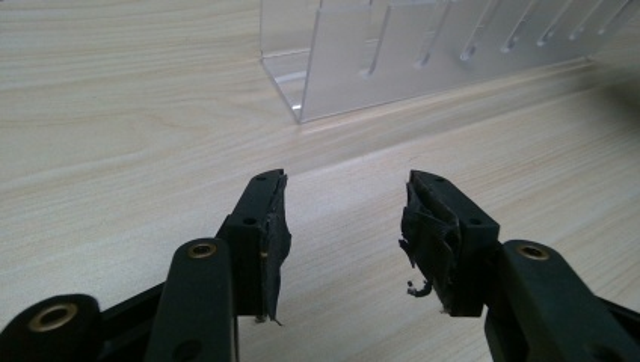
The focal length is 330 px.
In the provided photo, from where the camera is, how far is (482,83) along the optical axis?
249 millimetres

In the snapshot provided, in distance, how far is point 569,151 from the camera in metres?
0.221

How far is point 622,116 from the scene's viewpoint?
0.256m

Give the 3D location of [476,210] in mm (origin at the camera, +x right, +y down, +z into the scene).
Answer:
(38, 7, 80)

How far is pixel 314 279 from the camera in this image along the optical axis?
0.142 metres

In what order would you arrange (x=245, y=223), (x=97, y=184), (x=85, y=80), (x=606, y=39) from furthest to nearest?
1. (x=606, y=39)
2. (x=85, y=80)
3. (x=97, y=184)
4. (x=245, y=223)

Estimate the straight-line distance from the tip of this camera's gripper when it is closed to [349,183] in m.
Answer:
0.062

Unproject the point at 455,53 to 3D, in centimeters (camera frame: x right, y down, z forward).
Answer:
(8.2, -7.8, 19.9)

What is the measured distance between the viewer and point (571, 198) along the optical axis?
0.196 meters

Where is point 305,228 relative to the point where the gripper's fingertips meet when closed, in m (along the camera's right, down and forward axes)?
(-0.016, 0.015, 0.042)

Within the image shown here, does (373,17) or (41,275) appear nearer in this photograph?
(41,275)

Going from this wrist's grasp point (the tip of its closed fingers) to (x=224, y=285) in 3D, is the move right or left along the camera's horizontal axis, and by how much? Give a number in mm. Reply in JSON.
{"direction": "left", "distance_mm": 27}

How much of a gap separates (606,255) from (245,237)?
0.201 meters

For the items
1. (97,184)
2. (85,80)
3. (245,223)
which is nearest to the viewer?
(245,223)

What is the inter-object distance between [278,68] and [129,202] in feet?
0.409

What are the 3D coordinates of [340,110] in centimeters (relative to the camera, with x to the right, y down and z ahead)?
(1.2, -4.2, 19.5)

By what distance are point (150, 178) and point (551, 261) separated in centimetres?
15.9

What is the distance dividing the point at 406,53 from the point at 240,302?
0.511ft

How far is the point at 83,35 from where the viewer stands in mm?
208

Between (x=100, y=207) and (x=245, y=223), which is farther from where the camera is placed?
(x=100, y=207)

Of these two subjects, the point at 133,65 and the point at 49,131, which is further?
the point at 133,65

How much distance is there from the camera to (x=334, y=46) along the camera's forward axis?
0.152 metres

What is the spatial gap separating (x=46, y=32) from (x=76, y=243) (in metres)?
0.155

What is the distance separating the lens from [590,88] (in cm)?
27.3

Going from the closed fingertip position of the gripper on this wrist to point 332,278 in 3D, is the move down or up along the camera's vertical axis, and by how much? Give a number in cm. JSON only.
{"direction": "down", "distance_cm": 3.5}

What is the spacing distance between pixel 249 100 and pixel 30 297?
137 mm

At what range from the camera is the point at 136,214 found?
14.5 centimetres
